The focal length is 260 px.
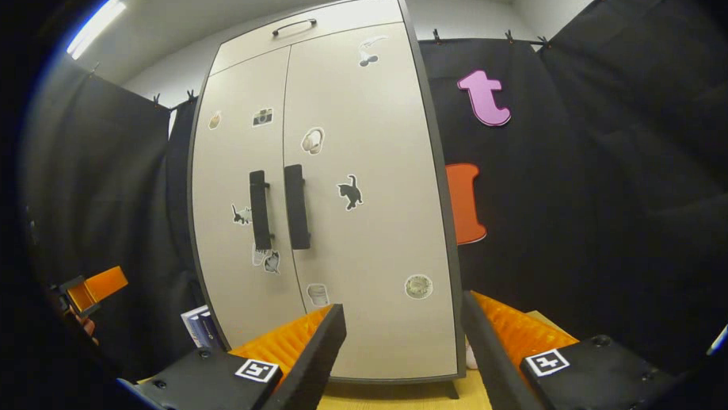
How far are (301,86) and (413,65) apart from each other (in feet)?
0.695

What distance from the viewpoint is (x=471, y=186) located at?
32.21 inches

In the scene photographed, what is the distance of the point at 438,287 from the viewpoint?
35.8 cm

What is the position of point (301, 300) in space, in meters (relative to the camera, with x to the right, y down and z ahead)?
(-0.111, 0.185, 0.403)

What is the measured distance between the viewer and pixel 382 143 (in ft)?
1.252

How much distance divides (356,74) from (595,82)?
3.029ft

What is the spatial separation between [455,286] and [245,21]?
2618 mm

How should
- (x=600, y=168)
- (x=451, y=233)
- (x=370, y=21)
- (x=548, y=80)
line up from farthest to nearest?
(x=548, y=80) > (x=600, y=168) > (x=370, y=21) > (x=451, y=233)

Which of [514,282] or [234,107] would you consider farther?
[514,282]

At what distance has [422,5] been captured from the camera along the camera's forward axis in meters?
1.394

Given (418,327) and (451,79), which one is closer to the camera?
(418,327)

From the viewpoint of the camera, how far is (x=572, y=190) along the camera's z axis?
71.1 centimetres

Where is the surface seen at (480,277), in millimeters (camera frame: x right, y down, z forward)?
(414, 307, 818)

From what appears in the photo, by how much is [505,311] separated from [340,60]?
1.624ft

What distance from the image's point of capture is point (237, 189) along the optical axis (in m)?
0.436

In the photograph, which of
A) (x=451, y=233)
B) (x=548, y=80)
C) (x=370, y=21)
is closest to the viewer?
(x=451, y=233)

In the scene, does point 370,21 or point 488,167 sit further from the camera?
point 488,167

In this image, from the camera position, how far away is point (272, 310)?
0.417 metres

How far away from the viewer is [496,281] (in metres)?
0.802

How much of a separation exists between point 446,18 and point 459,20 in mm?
99

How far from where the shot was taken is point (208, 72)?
49.4cm

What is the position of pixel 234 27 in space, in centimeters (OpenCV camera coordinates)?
(-124.1, -174.4, 151.4)

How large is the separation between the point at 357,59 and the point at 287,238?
383 mm
